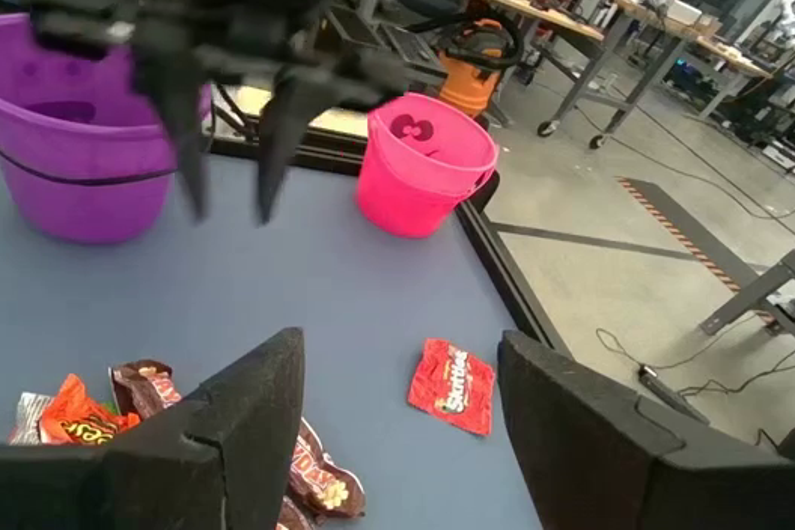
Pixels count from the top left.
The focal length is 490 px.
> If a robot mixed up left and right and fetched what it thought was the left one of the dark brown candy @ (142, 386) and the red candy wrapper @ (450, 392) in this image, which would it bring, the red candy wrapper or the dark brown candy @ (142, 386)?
The red candy wrapper.
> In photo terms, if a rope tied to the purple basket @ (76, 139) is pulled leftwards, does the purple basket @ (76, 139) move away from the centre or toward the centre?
Away from the centre.
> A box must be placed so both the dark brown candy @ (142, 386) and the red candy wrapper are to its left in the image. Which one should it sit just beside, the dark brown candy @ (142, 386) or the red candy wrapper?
The red candy wrapper.
